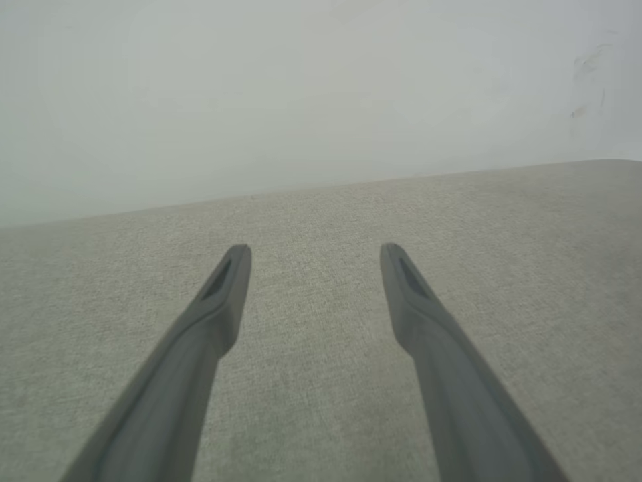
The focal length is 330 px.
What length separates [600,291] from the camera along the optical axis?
21.9cm

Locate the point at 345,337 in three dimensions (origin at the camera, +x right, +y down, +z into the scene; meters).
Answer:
(0.015, 0.056, 0.193)

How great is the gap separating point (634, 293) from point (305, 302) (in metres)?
0.23

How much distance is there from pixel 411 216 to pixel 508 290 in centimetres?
11.3

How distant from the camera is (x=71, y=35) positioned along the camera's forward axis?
0.39m

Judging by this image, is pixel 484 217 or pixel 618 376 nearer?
pixel 618 376

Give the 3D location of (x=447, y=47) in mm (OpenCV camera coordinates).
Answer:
(203, -310, 502)

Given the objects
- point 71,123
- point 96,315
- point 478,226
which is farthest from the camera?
point 71,123

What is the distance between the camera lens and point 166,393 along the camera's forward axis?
0.07 m

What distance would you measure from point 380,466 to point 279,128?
18.47 inches

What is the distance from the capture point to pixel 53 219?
1.674 feet

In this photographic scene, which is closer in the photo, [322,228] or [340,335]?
[340,335]

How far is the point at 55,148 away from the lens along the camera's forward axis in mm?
458

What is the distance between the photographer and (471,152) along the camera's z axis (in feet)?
2.03

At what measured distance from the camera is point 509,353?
18.2 centimetres

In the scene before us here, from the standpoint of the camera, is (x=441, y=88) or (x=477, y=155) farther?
(x=477, y=155)

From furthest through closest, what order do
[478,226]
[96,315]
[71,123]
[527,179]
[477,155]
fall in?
1. [477,155]
2. [71,123]
3. [527,179]
4. [478,226]
5. [96,315]

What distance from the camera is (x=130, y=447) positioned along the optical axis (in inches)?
2.26

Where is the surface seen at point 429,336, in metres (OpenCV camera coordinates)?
(0.024, 0.021, 0.072)

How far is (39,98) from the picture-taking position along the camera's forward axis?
1.386 ft

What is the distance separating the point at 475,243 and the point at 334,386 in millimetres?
174

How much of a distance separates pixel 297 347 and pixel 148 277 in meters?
0.13

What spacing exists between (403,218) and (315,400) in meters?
0.19
